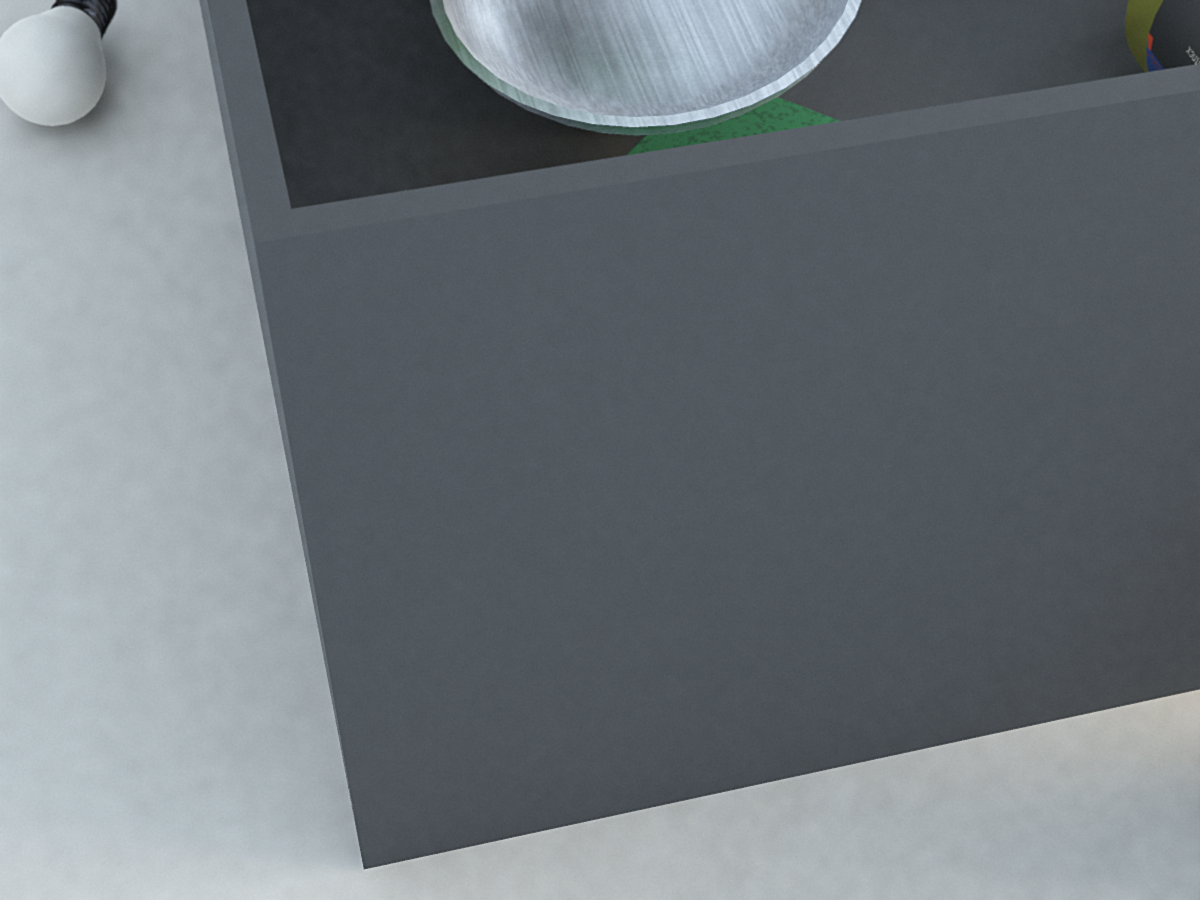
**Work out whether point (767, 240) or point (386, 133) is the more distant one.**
Point (386, 133).

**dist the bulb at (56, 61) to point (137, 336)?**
Approximately 9.3 cm.

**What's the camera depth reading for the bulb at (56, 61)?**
Approximately 54.9 cm.

